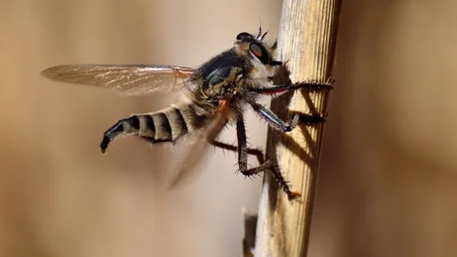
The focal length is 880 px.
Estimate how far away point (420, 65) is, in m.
0.113
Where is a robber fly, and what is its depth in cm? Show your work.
Location: (200, 101)
Edges: (42, 73), (323, 119)
Span in pixels = √((323 - 42)² + (119 - 73)²) = 285 px
True span ≈ 2.9 cm
Depth = focal length × true span / span in pixels = 880 × 2.9 / 285 = 9.0 cm
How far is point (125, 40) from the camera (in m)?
0.120
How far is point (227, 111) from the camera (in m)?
0.087
